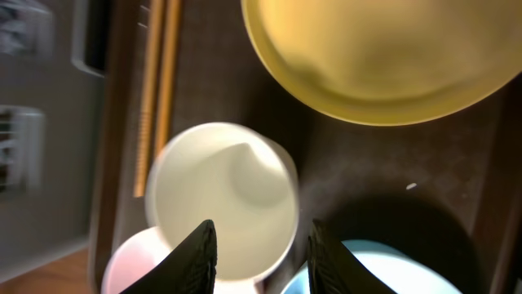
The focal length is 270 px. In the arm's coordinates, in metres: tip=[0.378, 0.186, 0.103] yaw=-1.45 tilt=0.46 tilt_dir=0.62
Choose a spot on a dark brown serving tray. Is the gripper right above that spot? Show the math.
Dark brown serving tray: at (449, 220)
Spot straight below the gripper: (291, 190)
Offset right in the picture: about 0.105 m
Offset up in the picture: about -0.017 m
Picture right, in the arm's axes = (cos(yaw), sin(yaw)) = (cos(-1.45), sin(-1.45)) = (0.121, -0.993)
Picture up, in the arm's axes = (-sin(yaw), cos(yaw)) = (0.993, 0.121)
Move = offset right * picture right + offset up * picture up = 0.105 * (0.121, -0.993) + (-0.017) * (0.993, 0.121) = (-0.004, -0.106) m
New position = tip + move = (0.378, 0.186) + (-0.004, -0.106) = (0.374, 0.080) m
Distance to move = sqrt((-0.004)^2 + (-0.106)^2) = 0.106 m
Lined up (within 0.02 m)? 0.106 >= 0.02, so no
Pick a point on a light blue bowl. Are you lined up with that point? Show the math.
Light blue bowl: at (410, 278)
Spot straight below the gripper: (291, 190)
Offset right in the picture: about 0.072 m
Offset up in the picture: about -0.041 m
Picture right, in the arm's axes = (cos(yaw), sin(yaw)) = (cos(-1.45), sin(-1.45)) = (0.121, -0.993)
Picture up, in the arm's axes = (-sin(yaw), cos(yaw)) = (0.993, 0.121)
Move = offset right * picture right + offset up * picture up = 0.072 * (0.121, -0.993) + (-0.041) * (0.993, 0.121) = (-0.032, -0.076) m
New position = tip + move = (0.378, 0.186) + (-0.032, -0.076) = (0.346, 0.110) m
Distance to move = sqrt((-0.032)^2 + (-0.076)^2) = 0.082 m
Lined up (within 0.02 m)? 0.082 >= 0.02, so no
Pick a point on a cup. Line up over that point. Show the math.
Cup: at (223, 175)
Spot straight below the gripper: (291, 190)
Offset right in the picture: about -0.047 m
Offset up in the picture: about 0.012 m
Picture right, in the arm's axes = (cos(yaw), sin(yaw)) = (cos(-1.45), sin(-1.45)) = (0.121, -0.993)
Picture up, in the arm's axes = (-sin(yaw), cos(yaw)) = (0.993, 0.121)
Move = offset right * picture right + offset up * picture up = -0.047 * (0.121, -0.993) + 0.012 * (0.993, 0.121) = (0.006, 0.048) m
New position = tip + move = (0.378, 0.186) + (0.006, 0.048) = (0.384, 0.234) m
Distance to move = sqrt(0.006^2 + 0.048^2) = 0.048 m
Lined up to begin with (within 0.02 m)? 0.048 >= 0.02, so no
